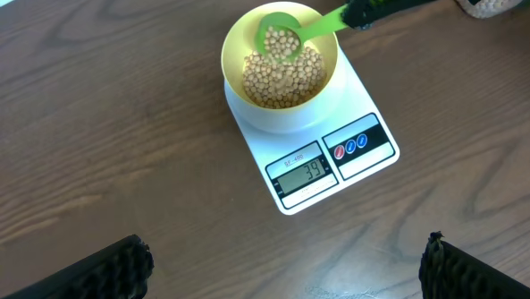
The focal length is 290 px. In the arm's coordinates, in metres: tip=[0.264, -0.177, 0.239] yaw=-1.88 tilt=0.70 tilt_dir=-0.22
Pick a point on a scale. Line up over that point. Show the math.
Scale: pixel (315, 159)
Going straight down, the gripper lands at: (303, 233)
Error right in the image: about 0.015 m
Error up in the image: about 0.081 m
Image right, in the arm's axes = (cos(yaw), sin(yaw)) = (cos(-1.88), sin(-1.88)) = (-0.304, -0.953)
Image up, in the arm's axes = (-sin(yaw), cos(yaw)) = (0.953, -0.304)
Move = error right * image right + error up * image up = 0.015 * (-0.304, -0.953) + 0.081 * (0.953, -0.304) = (0.073, -0.039) m
Goal = tip + move = (0.264, -0.177) + (0.073, -0.039) = (0.337, -0.216) m
Distance to move = sqrt(0.073^2 + (-0.039)^2) = 0.083 m
Already lined up (within 0.02 m)? 0.083 >= 0.02, so no
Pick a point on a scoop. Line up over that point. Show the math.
Scoop: pixel (281, 20)
Going straight down, the gripper lands at: (303, 233)
Error right in the image: about -0.015 m
Error up in the image: about 0.185 m
Image right, in the arm's axes = (cos(yaw), sin(yaw)) = (cos(-1.88), sin(-1.88)) = (-0.304, -0.953)
Image up, in the arm's axes = (-sin(yaw), cos(yaw)) = (0.953, -0.304)
Move = error right * image right + error up * image up = -0.015 * (-0.304, -0.953) + 0.185 * (0.953, -0.304) = (0.181, -0.042) m
Goal = tip + move = (0.264, -0.177) + (0.181, -0.042) = (0.445, -0.219) m
Distance to move = sqrt(0.181^2 + (-0.042)^2) = 0.186 m
Already lined up (within 0.02 m)? 0.186 >= 0.02, so no
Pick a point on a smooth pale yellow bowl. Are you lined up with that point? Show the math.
Smooth pale yellow bowl: pixel (239, 47)
Going straight down, the gripper lands at: (303, 233)
Error right in the image: about -0.067 m
Error up in the image: about 0.197 m
Image right, in the arm's axes = (cos(yaw), sin(yaw)) = (cos(-1.88), sin(-1.88)) = (-0.304, -0.953)
Image up, in the arm's axes = (-sin(yaw), cos(yaw)) = (0.953, -0.304)
Move = error right * image right + error up * image up = -0.067 * (-0.304, -0.953) + 0.197 * (0.953, -0.304) = (0.208, 0.004) m
Goal = tip + move = (0.264, -0.177) + (0.208, 0.004) = (0.472, -0.173) m
Distance to move = sqrt(0.208^2 + 0.004^2) = 0.208 m
Lined up (within 0.02 m)? 0.208 >= 0.02, so no
